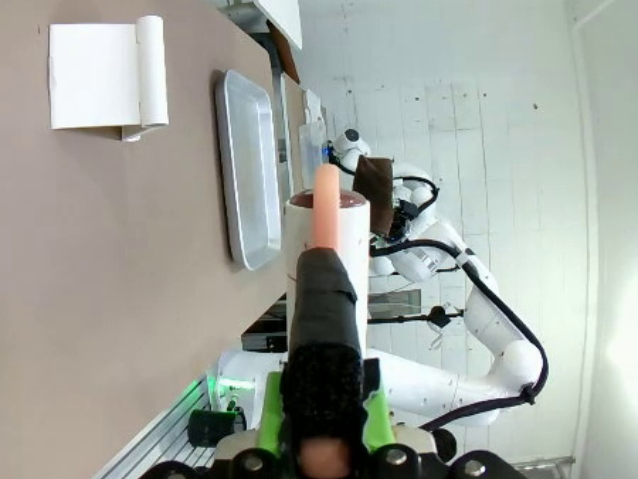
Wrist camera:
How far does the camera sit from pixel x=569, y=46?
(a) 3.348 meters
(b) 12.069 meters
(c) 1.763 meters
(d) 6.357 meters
a
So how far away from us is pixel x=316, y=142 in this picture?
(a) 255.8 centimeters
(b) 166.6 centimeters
a
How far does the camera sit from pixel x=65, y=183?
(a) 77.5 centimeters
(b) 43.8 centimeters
b
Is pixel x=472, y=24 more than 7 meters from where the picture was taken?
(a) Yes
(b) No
b
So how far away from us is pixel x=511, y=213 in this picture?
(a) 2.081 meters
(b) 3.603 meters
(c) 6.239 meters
b
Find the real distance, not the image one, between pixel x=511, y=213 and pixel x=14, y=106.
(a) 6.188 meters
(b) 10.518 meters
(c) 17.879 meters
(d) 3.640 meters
d
